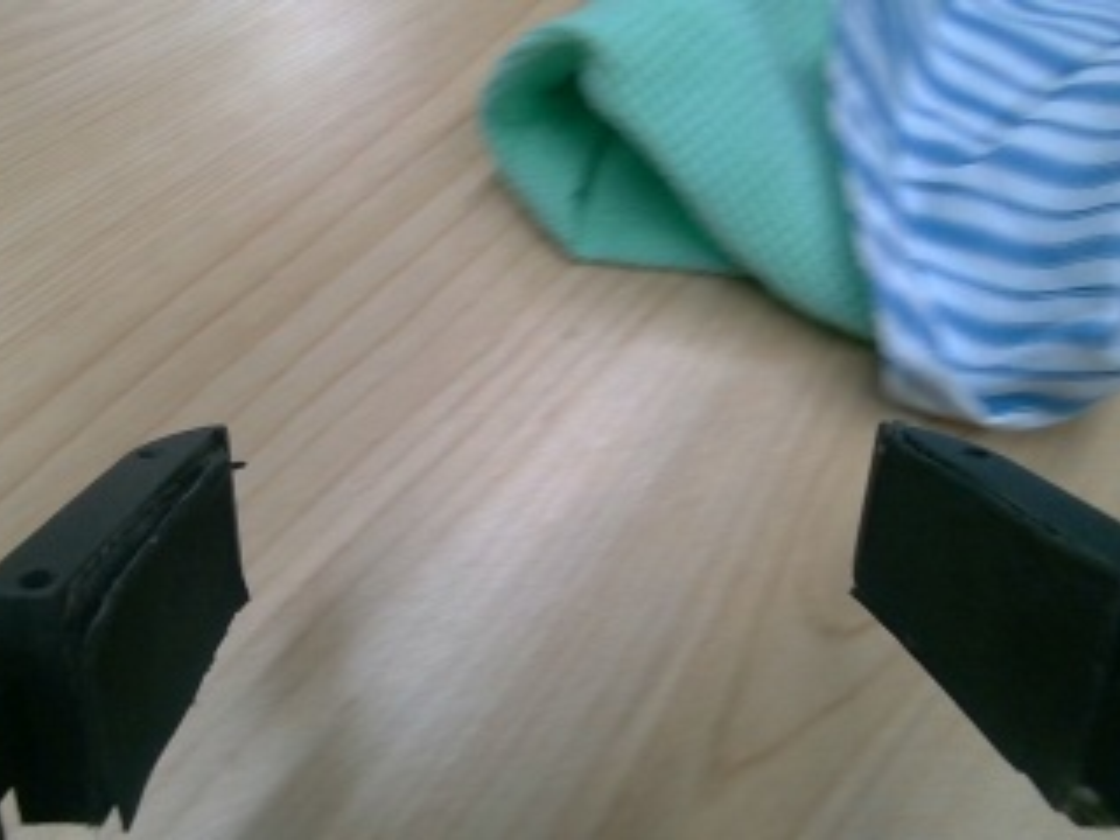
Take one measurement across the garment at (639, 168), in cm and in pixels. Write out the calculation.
Actual span ≈ 6.5 cm
Edge pixels: (502, 168), (834, 168)
Span in pixels = 834 - 502 = 332 px
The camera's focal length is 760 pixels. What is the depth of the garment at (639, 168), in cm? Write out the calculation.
Distance from the camera = focal length × actual span / span in pixels = 760 × 6.5 / 332 = 14.9 cm
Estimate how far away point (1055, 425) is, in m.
0.14
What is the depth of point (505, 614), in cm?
12.5
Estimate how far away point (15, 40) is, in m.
0.19
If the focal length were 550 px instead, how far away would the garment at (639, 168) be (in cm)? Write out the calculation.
Distance from the camera = focal length × actual span / span in pixels = 550 × 6.5 / 332 = 10.8 cm
